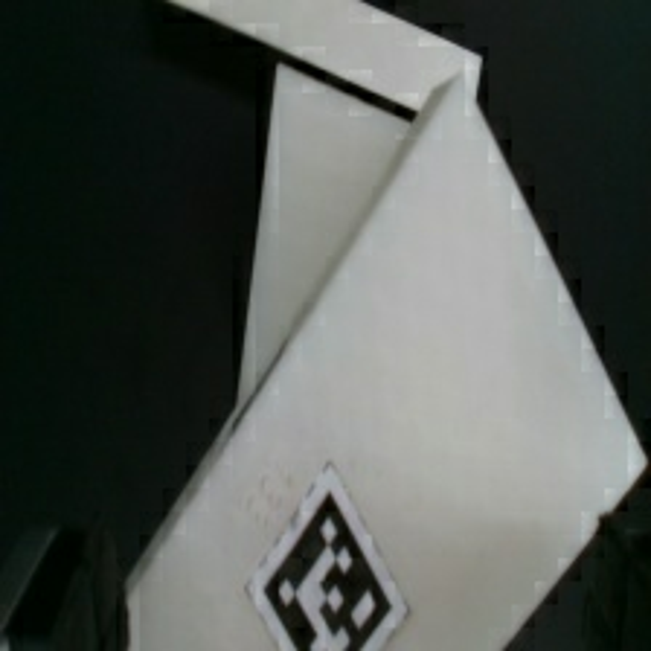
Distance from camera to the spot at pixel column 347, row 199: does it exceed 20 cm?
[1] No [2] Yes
[1] No
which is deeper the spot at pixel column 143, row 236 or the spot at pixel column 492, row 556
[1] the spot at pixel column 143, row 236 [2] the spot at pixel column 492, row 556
[1] the spot at pixel column 143, row 236
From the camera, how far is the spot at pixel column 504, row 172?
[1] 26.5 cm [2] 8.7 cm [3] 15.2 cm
[2] 8.7 cm
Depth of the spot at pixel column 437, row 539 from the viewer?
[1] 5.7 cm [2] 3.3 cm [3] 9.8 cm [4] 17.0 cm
[3] 9.8 cm
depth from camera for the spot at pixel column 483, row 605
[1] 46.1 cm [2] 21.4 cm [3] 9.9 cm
[3] 9.9 cm
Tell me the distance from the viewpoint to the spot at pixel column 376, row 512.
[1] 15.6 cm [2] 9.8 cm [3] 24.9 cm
[2] 9.8 cm
